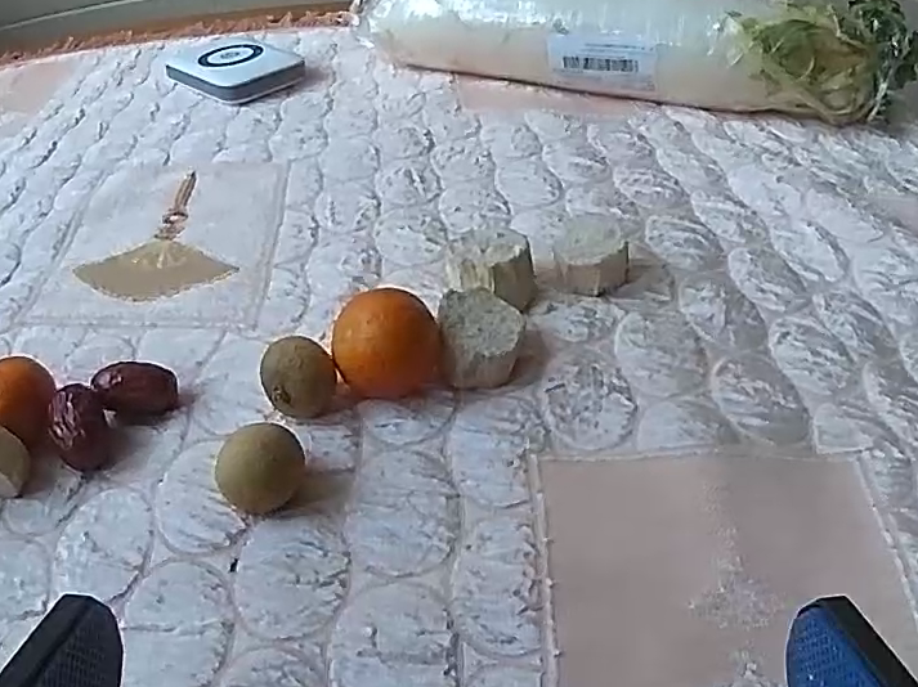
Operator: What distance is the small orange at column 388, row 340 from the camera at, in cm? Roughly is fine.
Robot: It's about 24 cm away.
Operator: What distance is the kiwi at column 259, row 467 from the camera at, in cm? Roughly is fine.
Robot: It's about 21 cm away.
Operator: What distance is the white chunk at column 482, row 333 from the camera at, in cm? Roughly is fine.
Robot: It's about 25 cm away.
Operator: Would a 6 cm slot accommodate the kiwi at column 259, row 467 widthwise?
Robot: Yes
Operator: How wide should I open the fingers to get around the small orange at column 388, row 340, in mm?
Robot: About 33 mm across.
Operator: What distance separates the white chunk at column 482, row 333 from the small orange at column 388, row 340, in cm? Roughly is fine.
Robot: It's about 3 cm.
